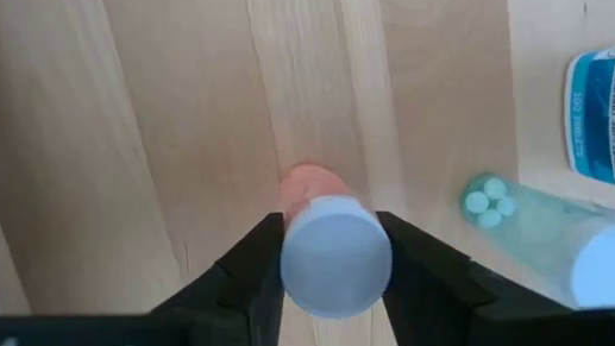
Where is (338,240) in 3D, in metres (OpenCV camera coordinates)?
(0.007, 0.015, 0.087)

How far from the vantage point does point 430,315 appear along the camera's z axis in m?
0.074

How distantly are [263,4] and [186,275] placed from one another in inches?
4.22

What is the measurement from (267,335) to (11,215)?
0.406ft

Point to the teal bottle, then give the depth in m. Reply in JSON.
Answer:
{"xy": [557, 231], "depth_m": 0.108}

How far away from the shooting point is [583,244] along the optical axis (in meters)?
0.098

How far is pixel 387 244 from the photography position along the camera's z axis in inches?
3.47

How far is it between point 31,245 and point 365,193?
13.1cm

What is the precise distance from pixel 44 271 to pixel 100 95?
0.241 ft

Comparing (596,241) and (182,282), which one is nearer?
(596,241)

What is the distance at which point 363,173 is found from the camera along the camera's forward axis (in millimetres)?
151

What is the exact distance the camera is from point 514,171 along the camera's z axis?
15.7cm

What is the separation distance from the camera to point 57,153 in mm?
138

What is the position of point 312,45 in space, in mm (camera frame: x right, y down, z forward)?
(2, -46, 139)

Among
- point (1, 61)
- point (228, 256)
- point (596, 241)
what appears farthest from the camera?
point (1, 61)

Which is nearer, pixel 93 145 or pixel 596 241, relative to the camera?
pixel 596 241

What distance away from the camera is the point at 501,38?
0.144 m

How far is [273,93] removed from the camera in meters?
0.141
